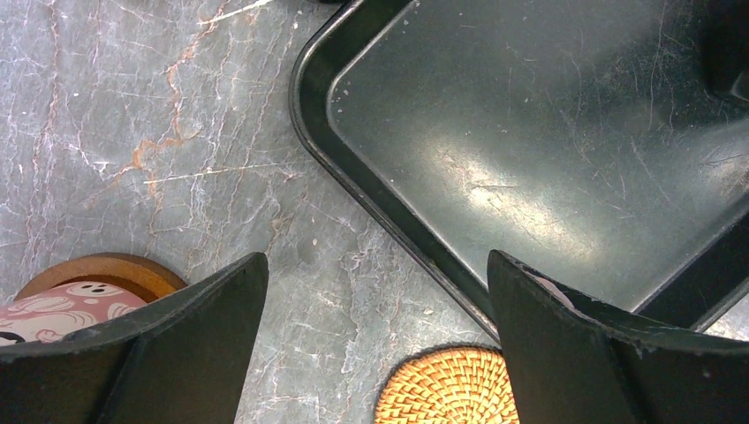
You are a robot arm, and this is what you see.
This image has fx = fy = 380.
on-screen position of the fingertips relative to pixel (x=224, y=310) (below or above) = Above.
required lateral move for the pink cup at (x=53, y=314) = Left.
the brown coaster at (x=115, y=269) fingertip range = 0.147 meters.
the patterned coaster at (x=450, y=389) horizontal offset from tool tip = 0.042 meters right.
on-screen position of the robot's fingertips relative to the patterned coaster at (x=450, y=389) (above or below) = Above.
